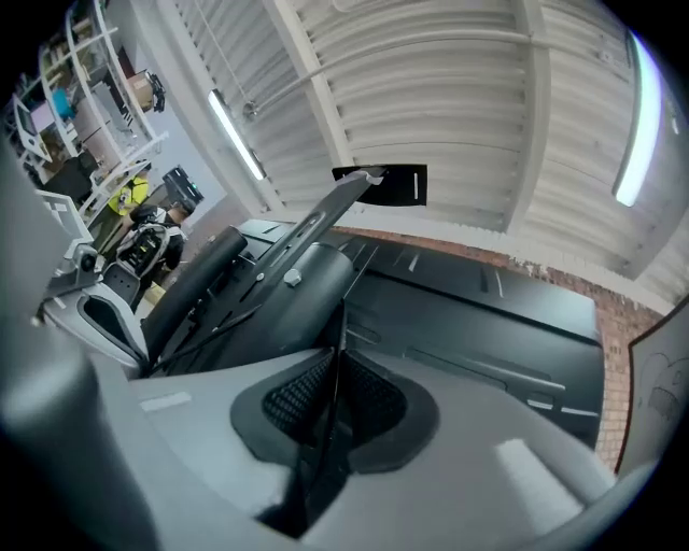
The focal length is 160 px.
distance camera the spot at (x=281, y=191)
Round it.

Roughly 221 centimetres

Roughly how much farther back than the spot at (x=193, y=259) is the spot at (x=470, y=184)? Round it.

Roughly 80 centimetres

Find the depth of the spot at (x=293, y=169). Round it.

Roughly 178 centimetres

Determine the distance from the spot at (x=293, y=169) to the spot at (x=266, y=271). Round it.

Roughly 210 centimetres

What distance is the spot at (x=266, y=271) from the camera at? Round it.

Roughly 20 centimetres

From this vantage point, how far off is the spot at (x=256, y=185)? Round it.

Roughly 218 centimetres

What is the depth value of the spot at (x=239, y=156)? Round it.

Roughly 191 centimetres

